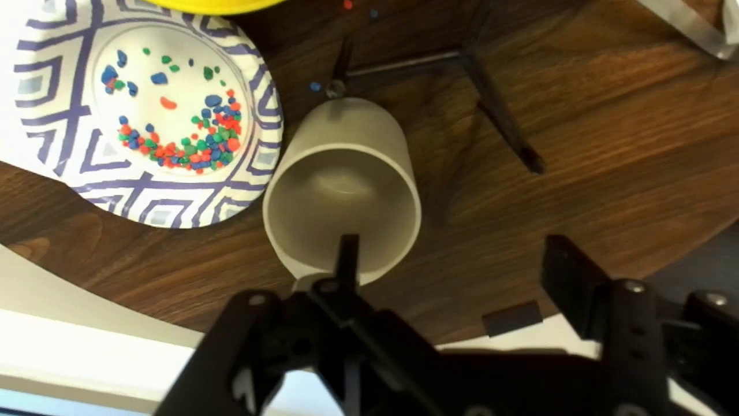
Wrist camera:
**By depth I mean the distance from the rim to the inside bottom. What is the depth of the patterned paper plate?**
1.4in.

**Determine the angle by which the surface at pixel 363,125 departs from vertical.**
1 degree.

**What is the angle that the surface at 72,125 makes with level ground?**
66 degrees.

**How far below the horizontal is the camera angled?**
62 degrees.

